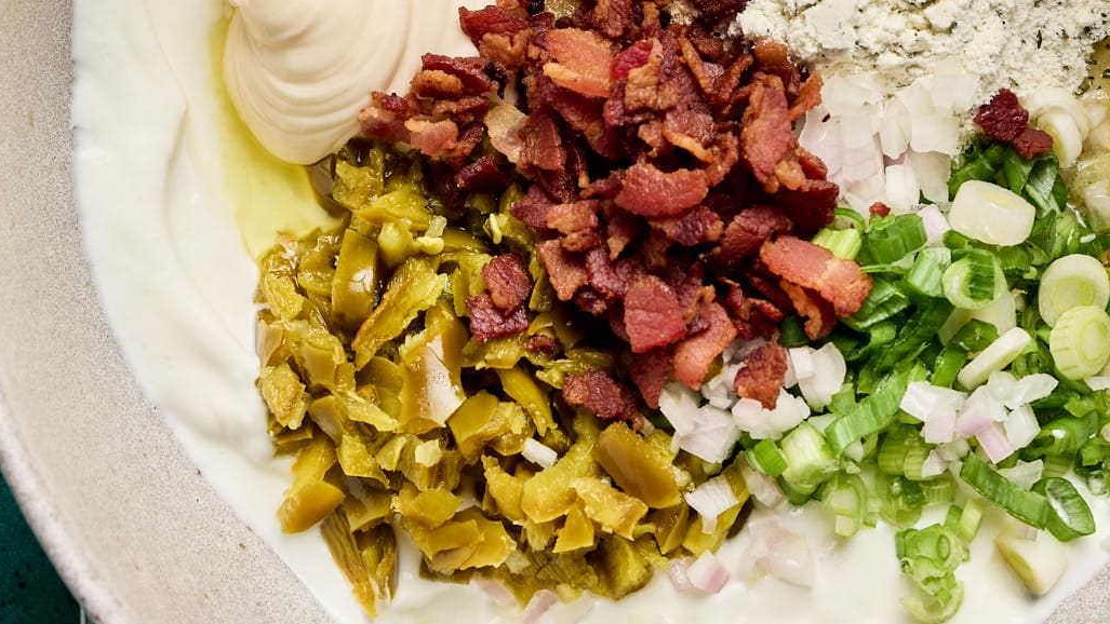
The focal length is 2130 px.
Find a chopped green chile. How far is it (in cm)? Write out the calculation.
Position in the image: (455, 407)
Edges: (280, 240), (641, 585)
Apparent size = sqrt((641 - 280)**2 + (585 - 240)**2) = 499 px
Actual size ~ 8.8 cm
Depth = focal length * actual size / apparent size = 2130 * 8.8 / 499 = 37.6 cm
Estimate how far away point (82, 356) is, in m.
0.359
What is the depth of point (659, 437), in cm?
37.6
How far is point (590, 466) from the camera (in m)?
0.375
